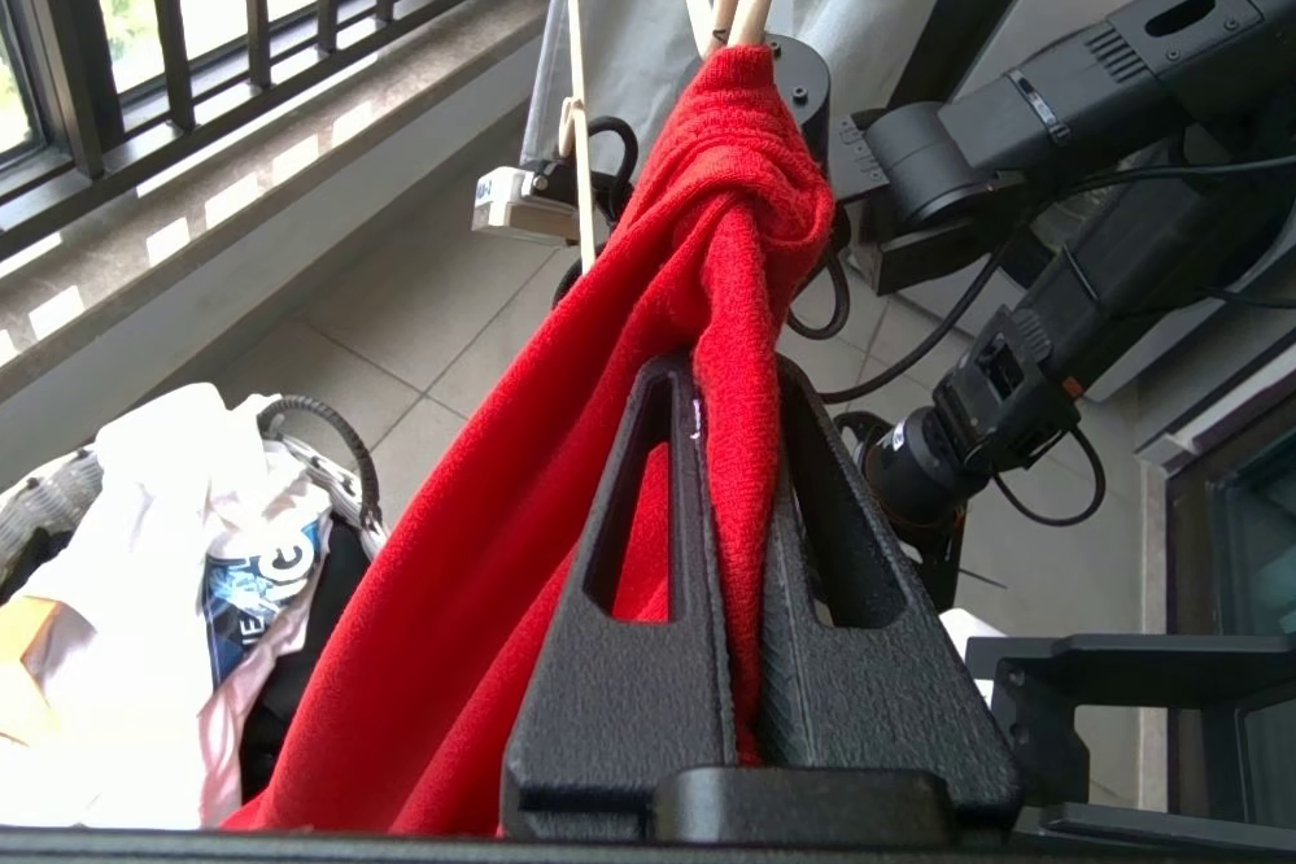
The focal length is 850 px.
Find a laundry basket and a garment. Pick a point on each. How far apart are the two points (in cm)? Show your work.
Laundry basket: pixel (46, 502), depth ≈ 70.4 cm
Garment: pixel (178, 576), depth ≈ 67.4 cm
Gap in the image plane ≈ 14.2 cm
Depth gap = 70.4 − 67.4 = 3.0 cm
Straight-line distance = √(gap in the image plane² + depth gap²) = √(14.2² + 3.0²) = 14.5 cm
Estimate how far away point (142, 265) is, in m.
0.925
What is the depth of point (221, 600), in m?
0.674
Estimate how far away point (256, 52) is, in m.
1.032
